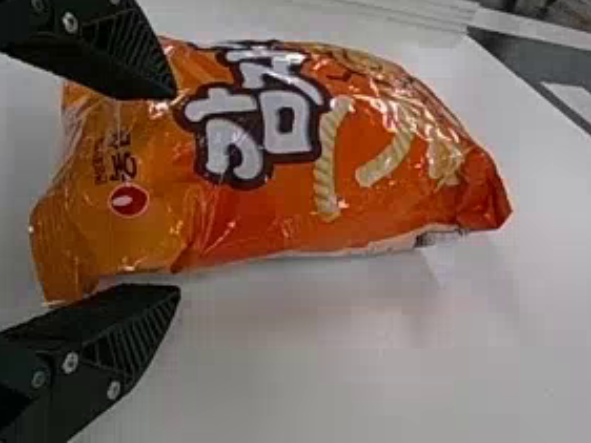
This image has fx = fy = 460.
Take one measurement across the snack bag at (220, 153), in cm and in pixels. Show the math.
True size ≈ 19.4 cm
Edge pixels: (56, 180), (452, 117)
Size in pixels = √((452 - 56)² + (180 - 117)²) = 401 px
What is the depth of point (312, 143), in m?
0.204
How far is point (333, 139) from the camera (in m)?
0.208
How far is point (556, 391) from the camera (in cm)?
23.0
